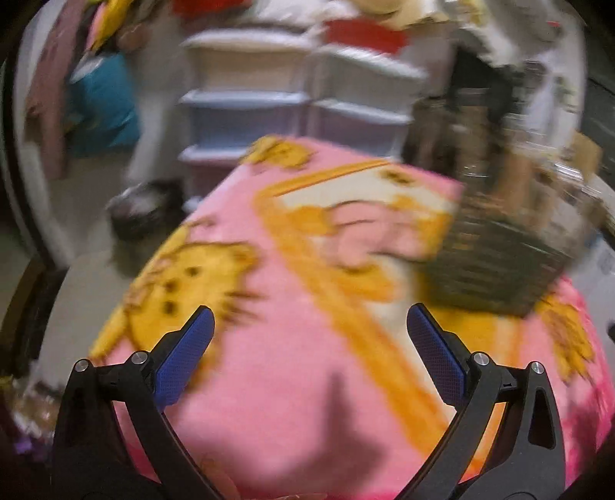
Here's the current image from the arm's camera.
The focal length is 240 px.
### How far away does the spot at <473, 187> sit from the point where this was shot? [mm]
176

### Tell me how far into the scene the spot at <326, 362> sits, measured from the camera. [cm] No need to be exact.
16

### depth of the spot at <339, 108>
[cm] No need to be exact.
57

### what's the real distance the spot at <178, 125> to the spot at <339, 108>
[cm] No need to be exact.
62

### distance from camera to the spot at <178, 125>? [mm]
734

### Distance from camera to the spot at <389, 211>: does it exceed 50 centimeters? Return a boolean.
false

